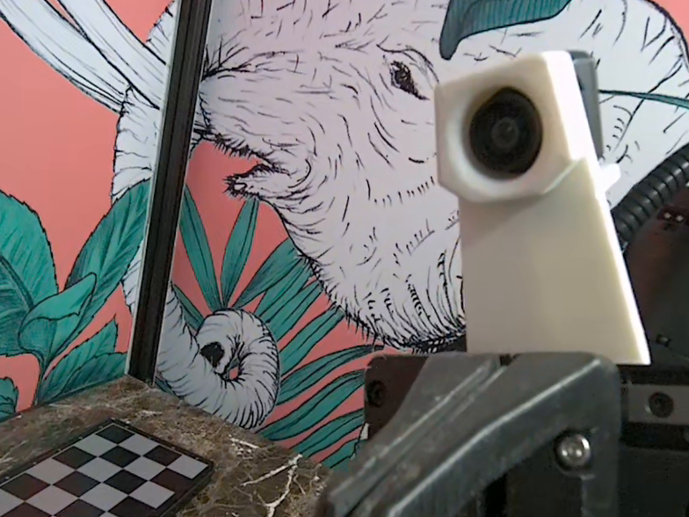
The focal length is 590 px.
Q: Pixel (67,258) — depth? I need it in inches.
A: 31in
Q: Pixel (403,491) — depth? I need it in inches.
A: 4in
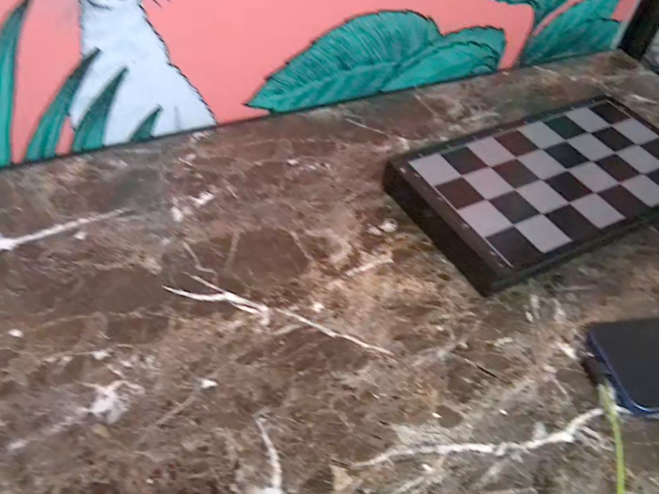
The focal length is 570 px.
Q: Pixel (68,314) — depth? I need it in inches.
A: 15in
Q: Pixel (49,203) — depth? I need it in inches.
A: 18in
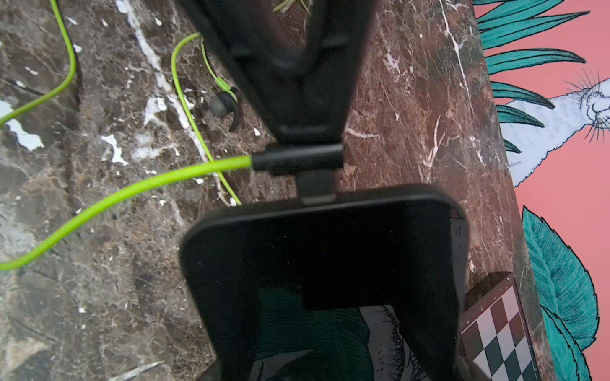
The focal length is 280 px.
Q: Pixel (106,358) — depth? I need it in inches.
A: 7in
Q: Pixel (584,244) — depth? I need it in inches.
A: 15in
